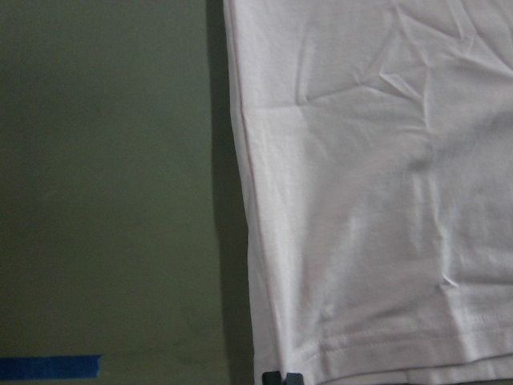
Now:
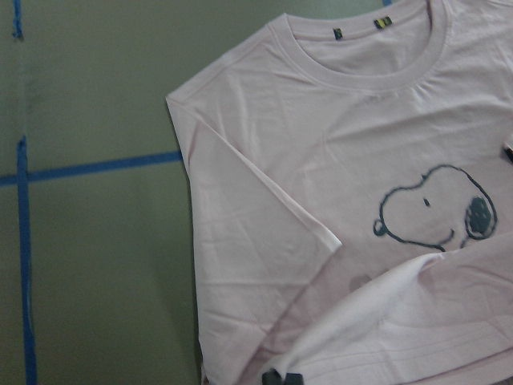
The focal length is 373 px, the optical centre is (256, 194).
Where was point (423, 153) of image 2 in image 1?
out of view
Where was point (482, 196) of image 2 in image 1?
out of view
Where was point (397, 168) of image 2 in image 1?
out of view
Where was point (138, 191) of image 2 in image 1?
out of view
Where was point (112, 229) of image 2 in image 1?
out of view
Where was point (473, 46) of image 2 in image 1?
out of view
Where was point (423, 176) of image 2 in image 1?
out of view
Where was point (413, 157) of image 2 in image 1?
out of view
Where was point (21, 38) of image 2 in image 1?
out of view
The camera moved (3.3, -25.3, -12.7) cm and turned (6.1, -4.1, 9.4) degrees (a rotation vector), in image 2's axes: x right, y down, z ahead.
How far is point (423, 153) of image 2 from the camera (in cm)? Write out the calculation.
Same point in image 1: out of view, so can't triangulate
Depth by eye ~ 37.2 cm
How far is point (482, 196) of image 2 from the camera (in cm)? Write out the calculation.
Same point in image 1: out of view, so can't triangulate
Depth by eye ~ 36.5 cm
